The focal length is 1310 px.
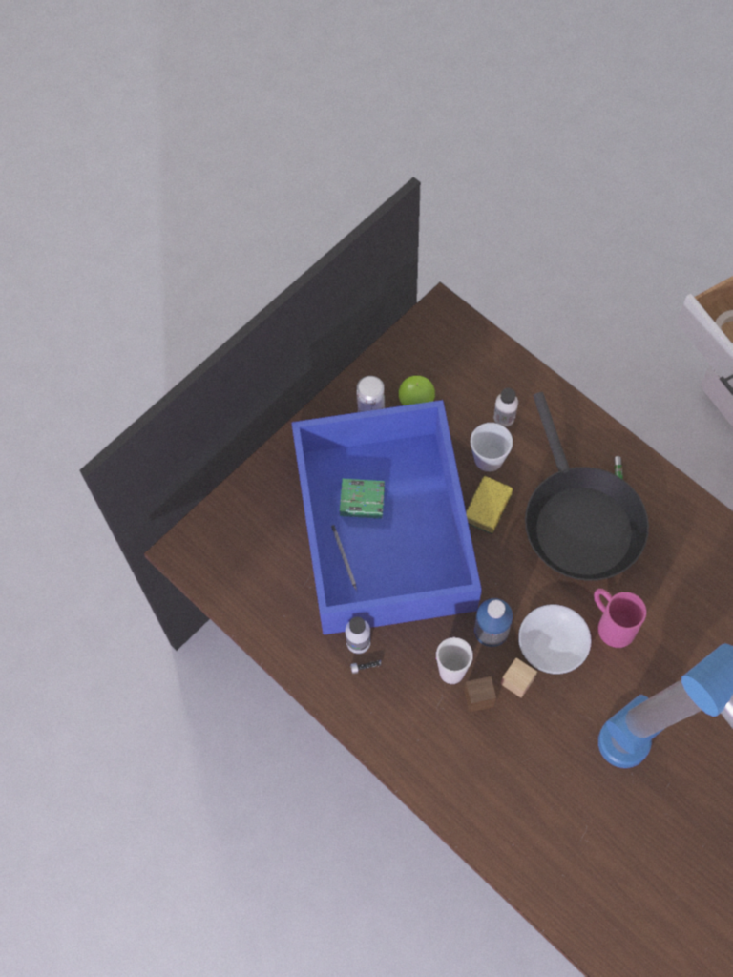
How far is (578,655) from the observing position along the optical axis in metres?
2.474

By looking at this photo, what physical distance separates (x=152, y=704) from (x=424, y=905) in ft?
2.724

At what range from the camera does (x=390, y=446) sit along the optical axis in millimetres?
2673

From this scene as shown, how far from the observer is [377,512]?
2583mm

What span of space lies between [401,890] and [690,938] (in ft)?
3.159

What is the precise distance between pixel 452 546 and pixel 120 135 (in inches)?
82.05

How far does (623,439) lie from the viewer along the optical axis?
8.768ft

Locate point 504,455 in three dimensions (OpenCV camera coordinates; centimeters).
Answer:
(27.1, -6.5, 257.5)

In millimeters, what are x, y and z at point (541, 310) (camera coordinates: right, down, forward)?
(499, -507, 3736)

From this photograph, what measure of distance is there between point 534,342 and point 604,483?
1.158 meters

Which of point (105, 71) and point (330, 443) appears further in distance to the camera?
point (105, 71)

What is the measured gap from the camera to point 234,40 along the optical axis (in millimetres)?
4161

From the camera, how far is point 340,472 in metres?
2.651

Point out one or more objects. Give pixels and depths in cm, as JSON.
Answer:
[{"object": "cube", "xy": [518, 677], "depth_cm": 242.7}, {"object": "cup", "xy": [453, 659], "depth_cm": 247.8}]

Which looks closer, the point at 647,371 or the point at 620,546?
the point at 620,546

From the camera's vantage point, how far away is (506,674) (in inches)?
95.69

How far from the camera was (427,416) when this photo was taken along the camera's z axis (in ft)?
8.550

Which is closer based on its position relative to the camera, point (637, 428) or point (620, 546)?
point (620, 546)
